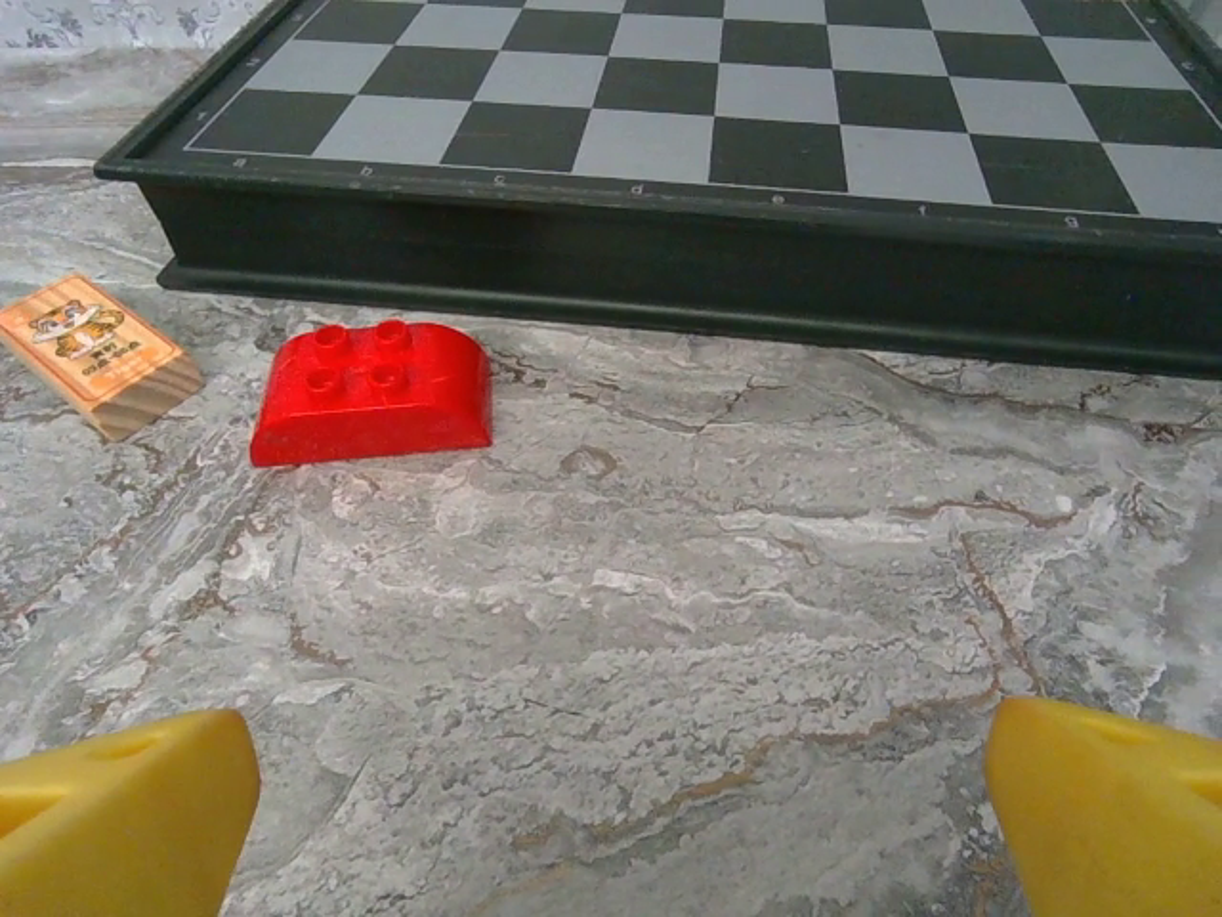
Suppose I flip the picture like a mirror. Where does the red block at [396, 386] land relative to the small wooden block at [90, 348]: left or right?
Options: left | right
left
If you cut the picture in two and binned the half without the small wooden block at [90, 348], which half, left or right, did you bin?
Options: left | right
right
